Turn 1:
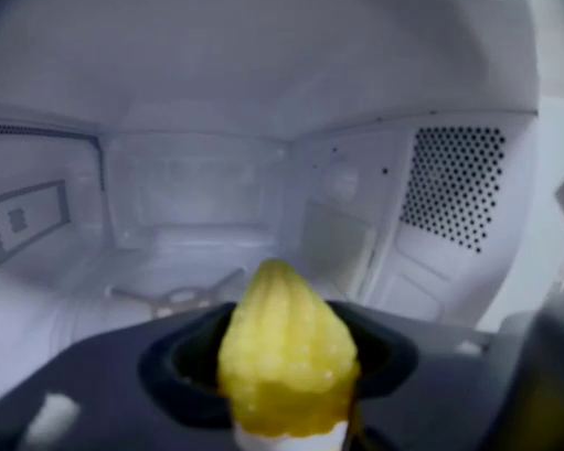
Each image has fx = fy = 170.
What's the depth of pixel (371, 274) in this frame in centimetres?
11.1 cm.

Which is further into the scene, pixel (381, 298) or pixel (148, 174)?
Pixel (148, 174).

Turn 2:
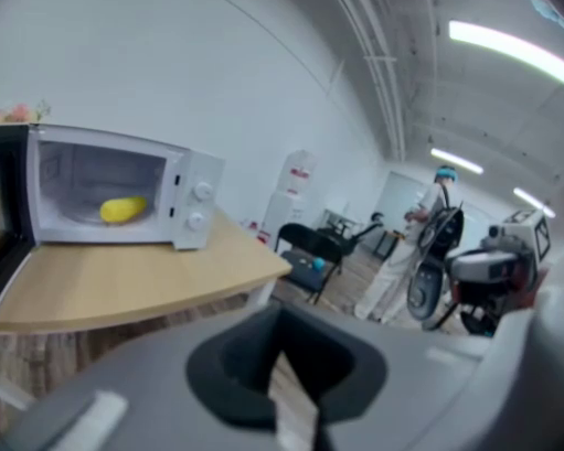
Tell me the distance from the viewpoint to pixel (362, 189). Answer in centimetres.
380.4 cm.

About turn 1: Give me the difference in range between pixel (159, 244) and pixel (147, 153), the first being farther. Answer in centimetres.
3.0 cm.

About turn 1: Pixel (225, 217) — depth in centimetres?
24.8 cm.

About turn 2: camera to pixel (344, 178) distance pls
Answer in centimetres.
281.4 cm.

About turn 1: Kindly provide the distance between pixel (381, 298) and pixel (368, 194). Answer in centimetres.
7.5 cm.

